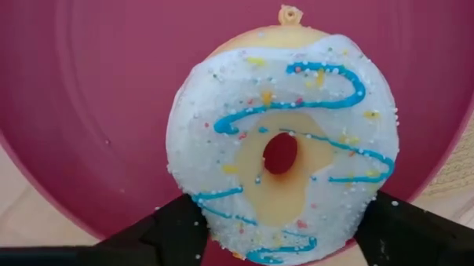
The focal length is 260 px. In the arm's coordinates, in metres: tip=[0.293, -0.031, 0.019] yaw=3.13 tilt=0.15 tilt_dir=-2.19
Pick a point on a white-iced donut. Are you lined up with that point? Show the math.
White-iced donut: at (282, 149)
Going straight down, the gripper lands at: (276, 188)
Offset right in the image ≈ 0.003 m
Offset up in the image ≈ 0.017 m
Image right, in the arm's axes = (cos(yaw), sin(yaw)) = (cos(3.13), sin(3.13)) = (-1.000, 0.012)
Image up, in the arm's axes = (-sin(yaw), cos(yaw)) = (-0.012, -1.000)
Move = offset right · image right + offset up · image up = 0.003 · (-1.000, 0.012) + 0.017 · (-0.012, -1.000) = (-0.003, -0.017) m
Goal = tip + move = (0.293, -0.031) + (-0.003, -0.017) = (0.290, -0.048) m
Distance to move = √((-0.003)² + (-0.017)²) = 0.017 m
Lined up (within 0.02 m)? 0.017 < 0.02, so yes
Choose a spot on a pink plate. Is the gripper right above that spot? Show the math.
Pink plate: at (94, 118)
Going straight down, the gripper lands at: (276, 188)
Offset right in the image ≈ -0.083 m
Offset up in the image ≈ 0.028 m
Image right, in the arm's axes = (cos(yaw), sin(yaw)) = (cos(3.13), sin(3.13)) = (-1.000, 0.012)
Image up, in the arm's axes = (-sin(yaw), cos(yaw)) = (-0.012, -1.000)
Move = offset right · image right + offset up · image up = -0.083 · (-1.000, 0.012) + 0.028 · (-0.012, -1.000) = (0.083, -0.029) m
Goal = tip + move = (0.293, -0.031) + (0.083, -0.029) = (0.376, -0.060) m
Distance to move = √(0.083² + (-0.029)²) = 0.088 m
Lined up (within 0.02 m)? 0.088 ≥ 0.02, so no
